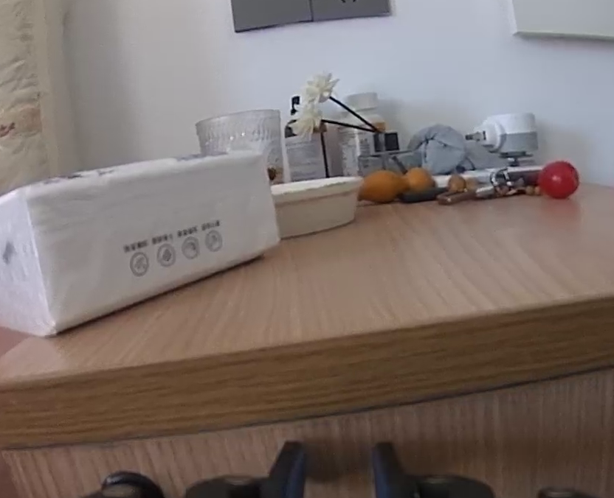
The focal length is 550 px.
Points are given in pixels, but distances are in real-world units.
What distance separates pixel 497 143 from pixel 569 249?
1.163 ft

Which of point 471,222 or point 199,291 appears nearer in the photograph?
point 199,291

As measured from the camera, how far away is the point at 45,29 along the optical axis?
48.1cm

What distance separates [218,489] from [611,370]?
13.4 centimetres

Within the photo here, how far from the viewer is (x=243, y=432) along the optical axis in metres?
0.161

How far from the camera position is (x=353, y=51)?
57.8cm

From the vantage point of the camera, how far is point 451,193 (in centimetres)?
43.3

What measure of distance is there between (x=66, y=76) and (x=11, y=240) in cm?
42.4

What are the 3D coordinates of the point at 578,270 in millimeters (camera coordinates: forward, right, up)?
(176, 95, -6)

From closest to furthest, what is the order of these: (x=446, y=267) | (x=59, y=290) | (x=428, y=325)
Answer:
1. (x=428, y=325)
2. (x=59, y=290)
3. (x=446, y=267)

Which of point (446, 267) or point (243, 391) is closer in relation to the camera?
point (243, 391)

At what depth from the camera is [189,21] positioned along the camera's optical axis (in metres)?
0.563

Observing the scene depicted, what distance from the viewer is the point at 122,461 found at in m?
0.163

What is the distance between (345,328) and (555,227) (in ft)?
0.541

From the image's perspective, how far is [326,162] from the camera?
548 millimetres

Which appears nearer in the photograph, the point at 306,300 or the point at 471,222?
the point at 306,300

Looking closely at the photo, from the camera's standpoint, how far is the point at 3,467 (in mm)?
260

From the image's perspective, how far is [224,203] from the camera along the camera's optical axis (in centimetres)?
25.8

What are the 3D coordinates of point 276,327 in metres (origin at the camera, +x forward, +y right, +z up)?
(0.165, -0.009, -0.024)

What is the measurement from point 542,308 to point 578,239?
0.326 ft

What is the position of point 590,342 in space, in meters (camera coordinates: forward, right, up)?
(0.151, 0.088, -0.027)

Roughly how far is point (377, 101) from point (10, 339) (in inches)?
16.08

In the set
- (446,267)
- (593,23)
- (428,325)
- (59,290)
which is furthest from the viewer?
(593,23)
